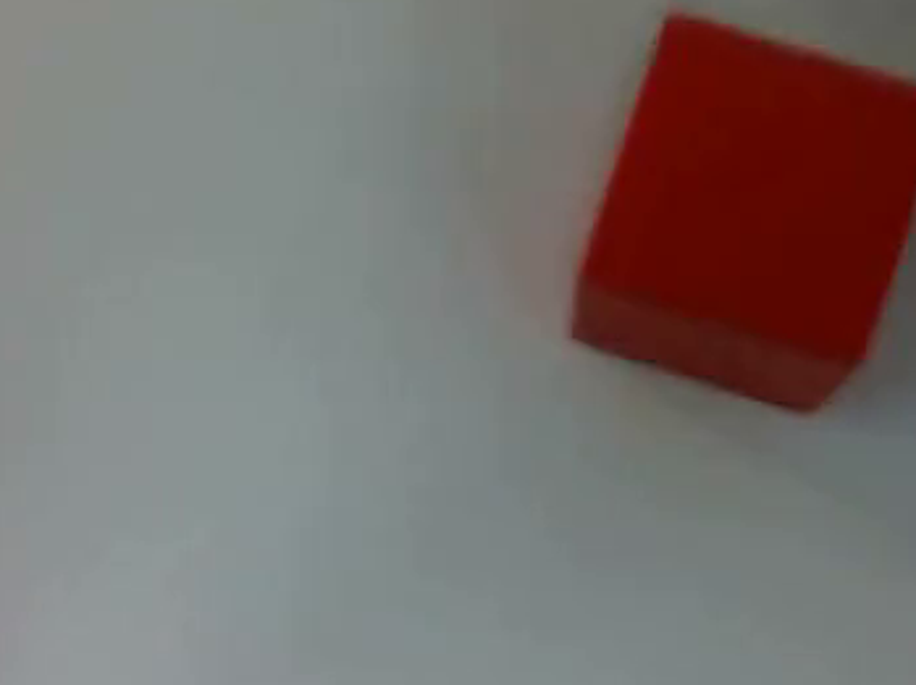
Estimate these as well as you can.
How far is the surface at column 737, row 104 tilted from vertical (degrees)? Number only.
87
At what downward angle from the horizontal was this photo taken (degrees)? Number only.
78
